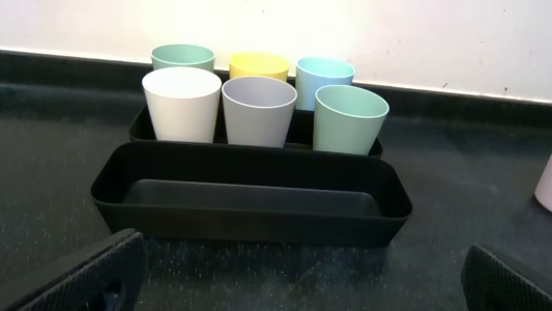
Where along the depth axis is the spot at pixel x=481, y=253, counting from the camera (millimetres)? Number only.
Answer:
81
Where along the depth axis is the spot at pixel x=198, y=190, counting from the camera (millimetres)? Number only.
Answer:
331
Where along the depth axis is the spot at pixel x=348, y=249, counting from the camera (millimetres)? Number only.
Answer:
289
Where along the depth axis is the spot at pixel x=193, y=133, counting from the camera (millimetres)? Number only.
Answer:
343
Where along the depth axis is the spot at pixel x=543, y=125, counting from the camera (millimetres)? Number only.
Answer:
533
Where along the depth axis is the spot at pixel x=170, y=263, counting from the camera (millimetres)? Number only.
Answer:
260
